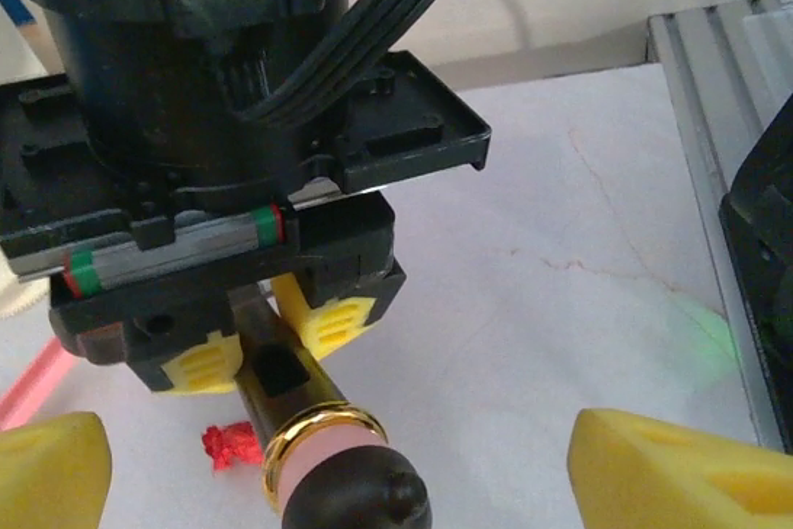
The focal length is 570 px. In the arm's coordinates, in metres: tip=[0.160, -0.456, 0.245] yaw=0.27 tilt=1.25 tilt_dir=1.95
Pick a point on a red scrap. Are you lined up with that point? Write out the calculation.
Red scrap: pixel (234, 446)
Going straight down, the gripper lands at: (366, 474)
Gap right in the picture ≈ -0.133 m
Gap up in the picture ≈ 0.103 m
Picture right, in the arm's axes = (cos(yaw), sin(yaw)) = (cos(0.27), sin(0.27)) = (0.964, 0.267)
Picture up, in the arm's axes = (-sin(yaw), cos(yaw)) = (-0.267, 0.964)
Move = gap right × picture right + gap up × picture up = -0.133 × (0.964, 0.267) + 0.103 × (-0.267, 0.964) = (-0.156, 0.064) m
Goal = tip + move = (0.160, -0.456) + (-0.156, 0.064) = (0.004, -0.392) m
Length of the move = √((-0.156)² + 0.064²) = 0.169 m
Lined up (within 0.02 m)? 0.169 ≥ 0.02, so no
